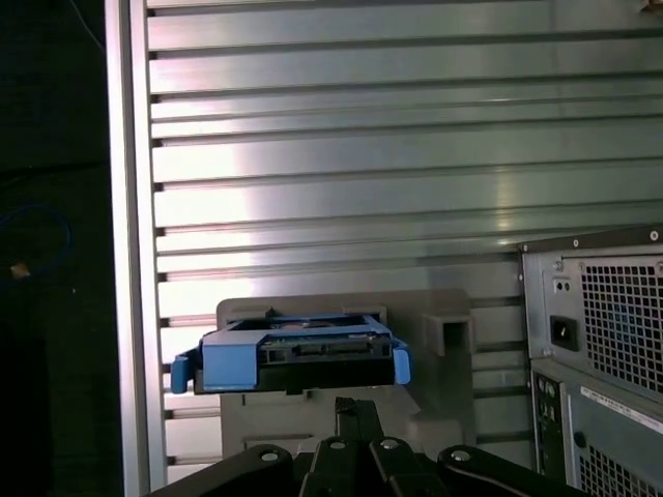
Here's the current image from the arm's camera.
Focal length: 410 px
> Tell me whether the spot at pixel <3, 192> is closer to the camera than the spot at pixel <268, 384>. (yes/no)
No.
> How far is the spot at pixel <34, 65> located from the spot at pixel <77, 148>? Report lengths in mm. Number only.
276
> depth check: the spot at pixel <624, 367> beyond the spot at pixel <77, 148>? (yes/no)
No.
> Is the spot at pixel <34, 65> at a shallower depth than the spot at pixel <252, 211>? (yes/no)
No.
